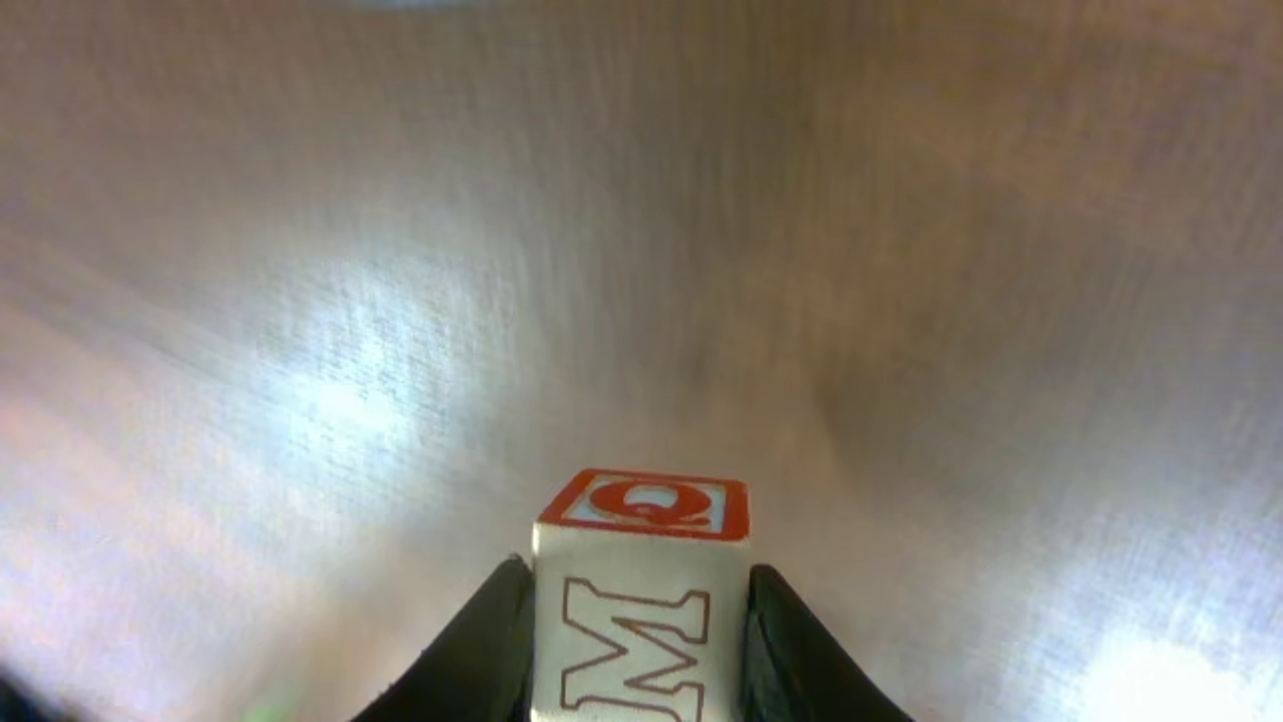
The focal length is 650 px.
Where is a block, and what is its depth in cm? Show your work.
Position in the image: (638, 532)
Opposite edges: (535, 595), (745, 597)
Span in the image = sqrt((745 - 535)**2 + (597 - 595)**2) = 210 px
True span ~ 2.7 cm
Depth = focal length * true span / span in the image = 650 * 2.7 / 210 = 8.4 cm
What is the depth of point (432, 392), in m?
0.17
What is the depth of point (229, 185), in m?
0.17
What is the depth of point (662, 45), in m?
0.12
